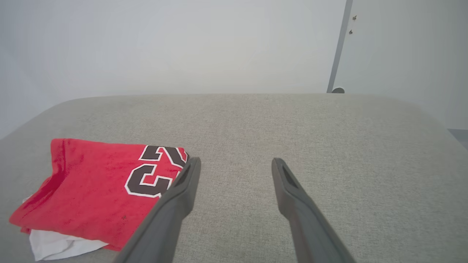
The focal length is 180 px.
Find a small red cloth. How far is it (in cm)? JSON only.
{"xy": [91, 203], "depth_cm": 21.0}
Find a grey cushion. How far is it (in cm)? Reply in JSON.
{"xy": [376, 159], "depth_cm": 25.4}
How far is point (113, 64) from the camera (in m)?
0.706
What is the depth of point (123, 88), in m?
0.771
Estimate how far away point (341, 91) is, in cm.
66.4
